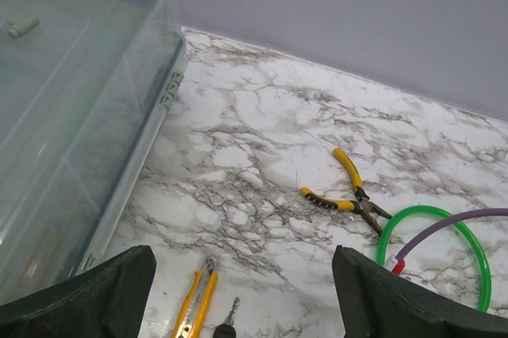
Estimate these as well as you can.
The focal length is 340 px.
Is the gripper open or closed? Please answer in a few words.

The gripper is open.

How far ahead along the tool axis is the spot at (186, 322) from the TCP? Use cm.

7.0cm.

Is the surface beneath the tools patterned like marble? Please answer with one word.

Yes

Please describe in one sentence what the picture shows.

The picture shows a marble-patterned surface holding yellow-handled pliers, another yellow-handled tool, a key with a black head, and green and purple tubing or cable beside a clear plastic container, with black gripper fingers in the foreground.

